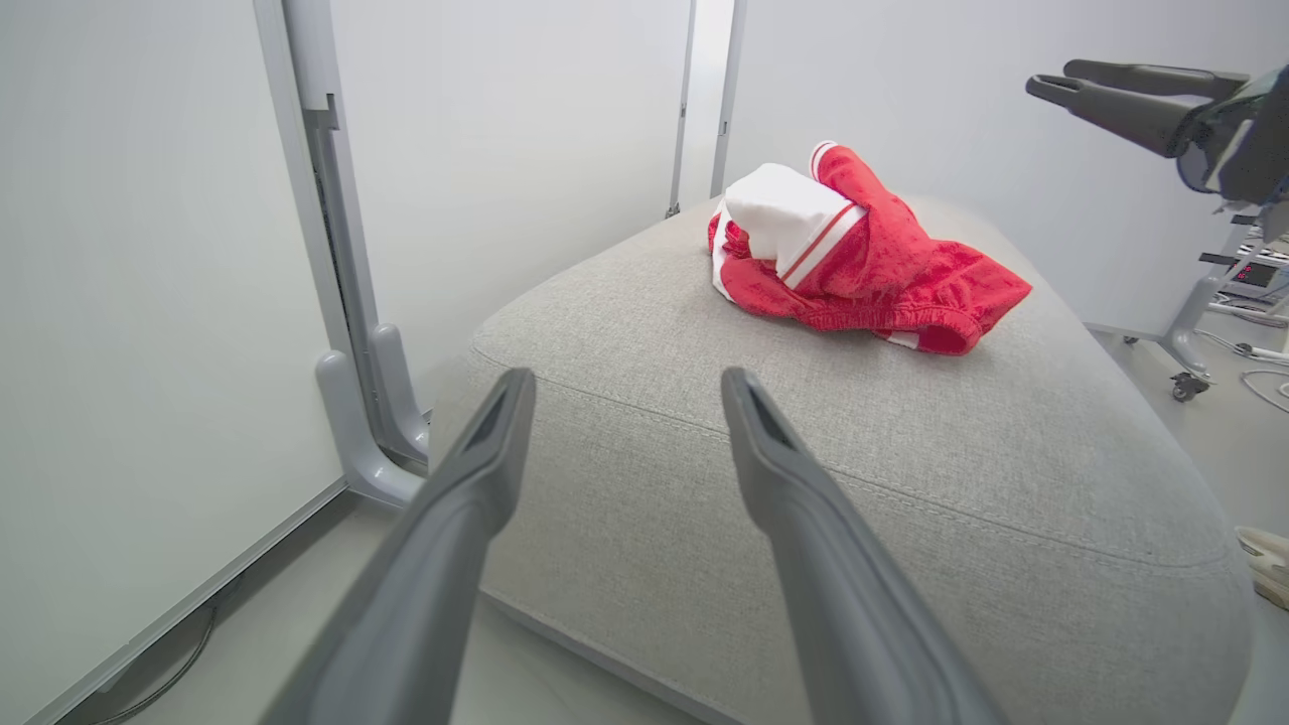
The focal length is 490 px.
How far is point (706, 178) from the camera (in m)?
1.474
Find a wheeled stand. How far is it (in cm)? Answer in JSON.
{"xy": [1188, 342], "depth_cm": 112.9}
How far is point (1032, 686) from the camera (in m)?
0.237
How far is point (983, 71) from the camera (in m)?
1.072
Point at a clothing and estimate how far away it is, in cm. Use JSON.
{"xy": [866, 273], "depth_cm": 31.5}
